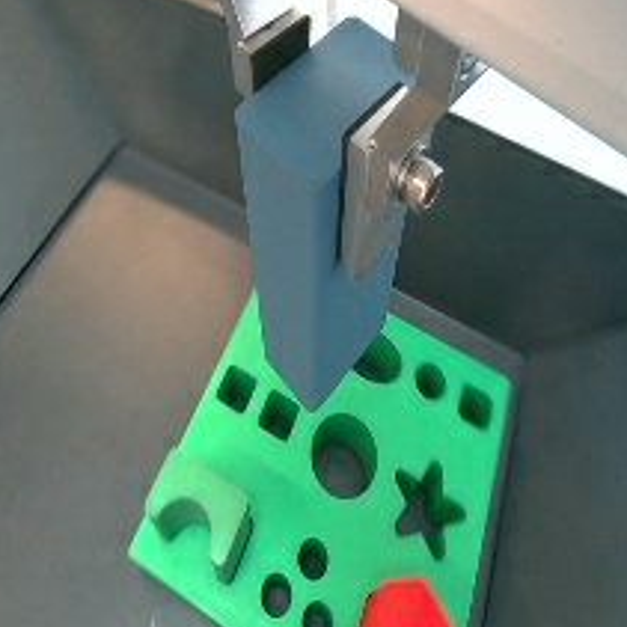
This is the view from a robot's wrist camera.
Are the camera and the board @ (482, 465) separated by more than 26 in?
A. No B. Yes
A
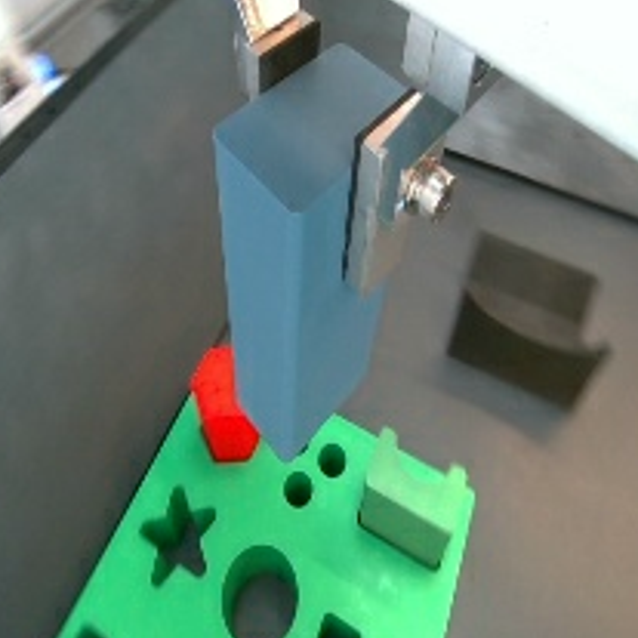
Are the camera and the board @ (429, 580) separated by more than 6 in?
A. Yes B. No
A
